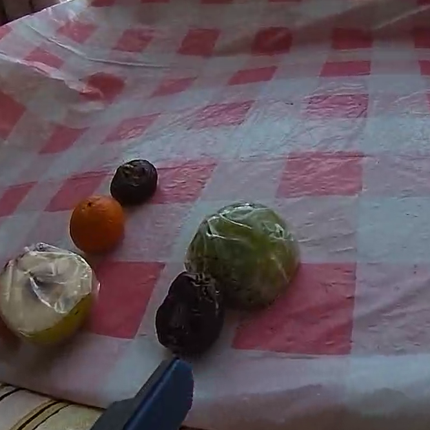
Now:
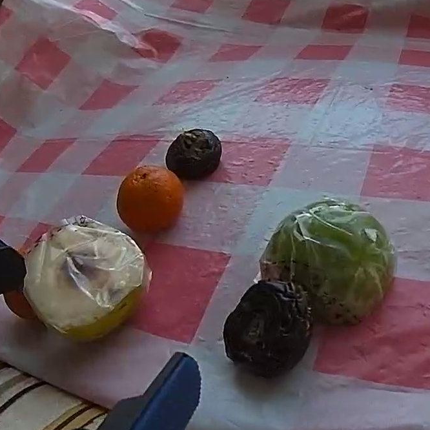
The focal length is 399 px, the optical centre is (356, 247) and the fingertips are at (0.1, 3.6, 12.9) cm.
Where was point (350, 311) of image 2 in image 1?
[259, 294]
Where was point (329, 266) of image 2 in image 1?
[235, 256]
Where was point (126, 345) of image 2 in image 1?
[81, 345]
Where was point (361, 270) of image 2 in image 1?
[262, 258]
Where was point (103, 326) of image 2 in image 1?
[62, 330]
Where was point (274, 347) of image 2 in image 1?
[191, 327]
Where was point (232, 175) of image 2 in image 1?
[167, 196]
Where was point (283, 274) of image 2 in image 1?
[198, 268]
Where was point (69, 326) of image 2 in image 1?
[33, 331]
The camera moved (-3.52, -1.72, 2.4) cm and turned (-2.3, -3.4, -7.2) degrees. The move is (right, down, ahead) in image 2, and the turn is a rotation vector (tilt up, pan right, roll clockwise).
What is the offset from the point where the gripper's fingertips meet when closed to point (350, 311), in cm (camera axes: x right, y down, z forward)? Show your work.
Match in image 1: (259, 294)
Lens distortion: small
With the camera's turn undone = (259, 294) rotated by (2.3, 3.4, 7.2) degrees = (280, 267)
Shift in x = 280 - 350 = -70 px
Pixels from centre = 280 - 356 = -76 px
Depth = (focal length · move right - pixels from centre · move ahead) / shift = (399 · (-3.52) - (-76) · 2.4) / (-70) = (-1404.48 - (-182.4)) / (-70) = -1222.08 / (-70) = 17.5 cm
Right of the camera = (x - centre x) · depth / focal length = (350 - 356) · 17.5 / 399 = -0.3 cm
Down from the camera = (y - centre y) · depth / focal length = (311 - 247) · 17.5 / 399 = 2.8 cm
From the fingertips = (right, down, depth) - fingertips = (-0.3, 2.8, 17.5) - (0.1, 3.6, 12.9) = (-0.4, -0.8, 4.6) cm
Between the fingers? no
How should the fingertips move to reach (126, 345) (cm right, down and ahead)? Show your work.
Match in image 1: (81, 345)
Lens distortion: noticeable, but triangulation still works here
With the camera's turn undone = (81, 345) rotated by (2.3, 3.4, 7.2) degrees = (108, 293)
Shift in y = 293 - 345 = -52 px
Pixels from centre = 293 - 247 = 46 px
Depth = (focal length · move down - pixels from centre · move ahead) / shift = (399 · (-1.72) - 46 · 2.4) / (-52) = (-686.28 - 110.4) / (-52) = -796.68 / (-52) = 15.3 cm
Right of the camera ≈ -10.3 cm
Down from the camera ≈ 4.4 cm
From the fingertips = (right, down, depth) - fingertips = (-10.3, 4.4, 15.3) - (0.1, 3.6, 12.9) = (-10.4, 0.8, 2.4) cm
Between the fingers? no
